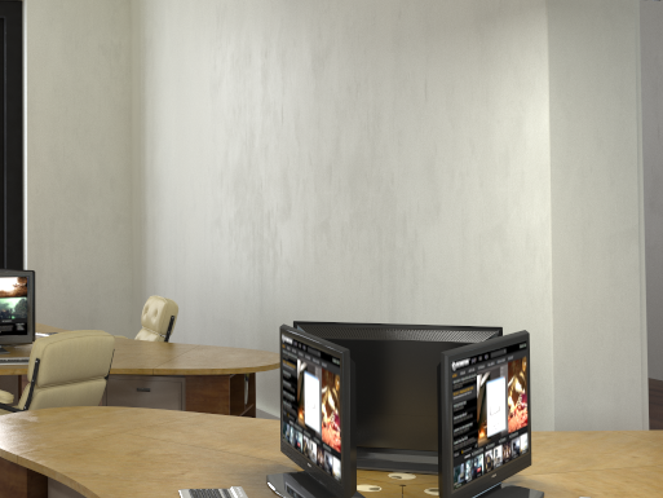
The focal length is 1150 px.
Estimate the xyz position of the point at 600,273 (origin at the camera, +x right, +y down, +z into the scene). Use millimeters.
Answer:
(1340, 114, 6276)

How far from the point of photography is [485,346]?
4.14 meters

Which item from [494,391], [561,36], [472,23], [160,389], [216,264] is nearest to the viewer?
[494,391]

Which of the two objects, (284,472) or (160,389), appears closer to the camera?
(284,472)

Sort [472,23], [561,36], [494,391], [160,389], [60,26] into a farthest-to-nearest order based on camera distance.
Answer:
[60,26]
[160,389]
[472,23]
[561,36]
[494,391]

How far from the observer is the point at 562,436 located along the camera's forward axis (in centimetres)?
541

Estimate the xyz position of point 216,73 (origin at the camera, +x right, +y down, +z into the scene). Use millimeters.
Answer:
(-999, -1542, 10013)

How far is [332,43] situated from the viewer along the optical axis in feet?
26.6

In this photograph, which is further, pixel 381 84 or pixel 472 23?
pixel 381 84

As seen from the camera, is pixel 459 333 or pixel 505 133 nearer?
pixel 459 333

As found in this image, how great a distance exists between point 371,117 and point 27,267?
17.8ft

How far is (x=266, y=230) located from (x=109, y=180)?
3.53 metres

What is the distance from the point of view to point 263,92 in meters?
9.16

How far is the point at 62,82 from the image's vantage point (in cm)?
1183

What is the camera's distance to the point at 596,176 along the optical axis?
625 cm

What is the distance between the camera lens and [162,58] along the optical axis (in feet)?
37.0

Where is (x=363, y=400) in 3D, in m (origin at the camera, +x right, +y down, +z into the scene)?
(0.11, 0.59, 4.68)

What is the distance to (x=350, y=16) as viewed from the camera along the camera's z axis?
310 inches

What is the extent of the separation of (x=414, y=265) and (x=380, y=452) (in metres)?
2.69

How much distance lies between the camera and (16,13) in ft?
38.6

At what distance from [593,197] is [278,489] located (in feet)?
9.13

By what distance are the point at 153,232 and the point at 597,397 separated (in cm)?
624

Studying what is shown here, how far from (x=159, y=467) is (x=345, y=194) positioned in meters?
3.78
